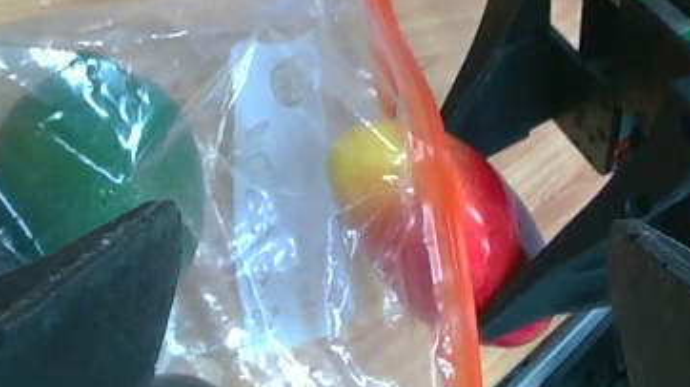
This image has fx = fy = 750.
* **L/R offset to the apple at column 368, row 161 (mm; use signs: + is right):** -11
* **tool tip to the apple at column 368, row 161 along axis (mm):** 86
